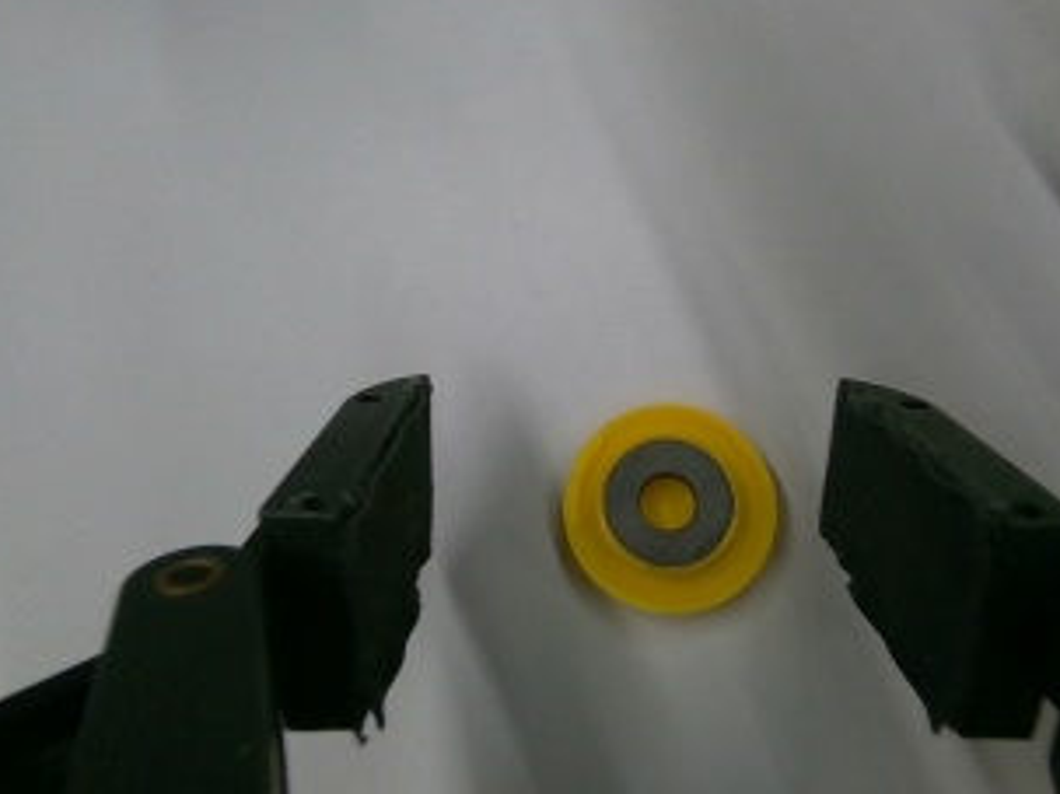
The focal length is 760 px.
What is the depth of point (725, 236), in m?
0.125
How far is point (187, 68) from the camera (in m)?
0.149
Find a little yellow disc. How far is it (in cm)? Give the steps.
Pixel: (687, 585)
Edge pixels: (570, 475), (772, 543)
Apparent size = sqrt((772 - 570)^2 + (543 - 475)^2) = 213 px
Physical size ≈ 3.0 cm
Depth = focal length * physical size / apparent size = 760 * 3.0 / 213 = 10.7 cm
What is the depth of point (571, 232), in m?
0.128
